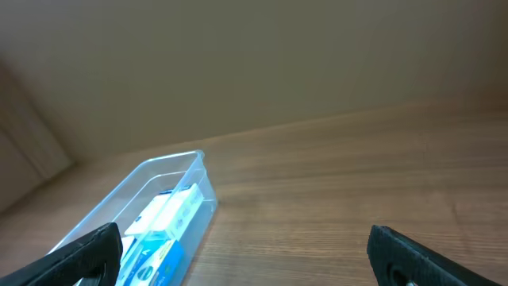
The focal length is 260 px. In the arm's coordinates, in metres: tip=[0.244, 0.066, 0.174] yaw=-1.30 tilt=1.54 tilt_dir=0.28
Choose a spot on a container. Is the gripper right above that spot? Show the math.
Container: pixel (170, 175)
Spot straight below the gripper: below the picture
Offset right in the picture: about -0.193 m
Offset up in the picture: about 0.307 m
Picture right, in the arm's axes = (cos(yaw), sin(yaw)) = (cos(-1.30), sin(-1.30)) = (0.267, -0.964)
Picture up, in the arm's axes = (-sin(yaw), cos(yaw)) = (0.964, 0.267)
Move = offset right * picture right + offset up * picture up = -0.193 * (0.267, -0.964) + 0.307 * (0.964, 0.267) = (0.244, 0.268) m
Target = tip + move = (0.244, 0.066) + (0.244, 0.268) = (0.488, 0.334) m
Length of the move = sqrt(0.244^2 + 0.268^2) = 0.362 m
Lined up (within 0.02 m)? 0.362 >= 0.02, so no
